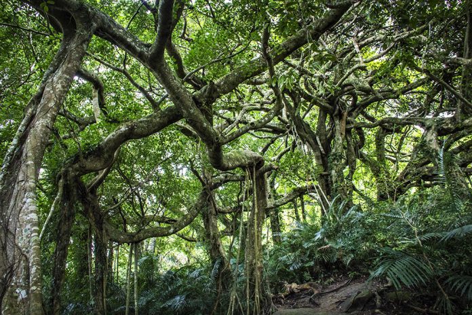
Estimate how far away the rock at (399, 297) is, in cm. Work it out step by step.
Opposite edges: (384, 296), (411, 296)
Real span ≈ 35.2 cm
Apparent span = 411 − 384 = 27 px
Focal length ≈ 280 px
Depth = focal length × real span / apparent span = 280 × 35.2 / 27 = 365.0 cm
